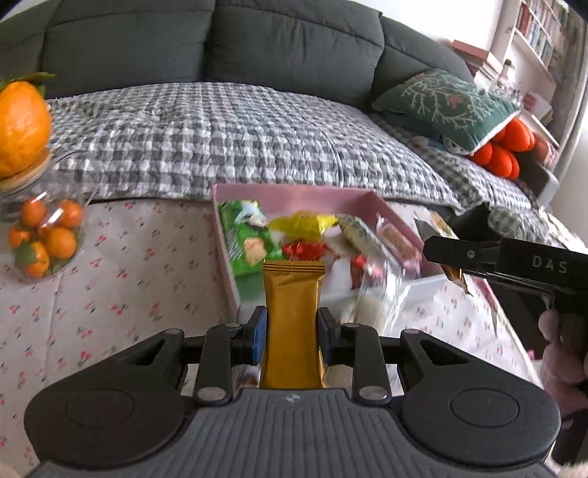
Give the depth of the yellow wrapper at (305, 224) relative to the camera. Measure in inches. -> 12.0 in
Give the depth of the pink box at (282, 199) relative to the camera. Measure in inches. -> 15.0 in
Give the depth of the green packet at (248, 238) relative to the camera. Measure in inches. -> 10.6 in
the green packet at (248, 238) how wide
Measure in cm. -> 4.7 cm
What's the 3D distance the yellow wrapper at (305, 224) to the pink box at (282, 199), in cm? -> 9.1 cm
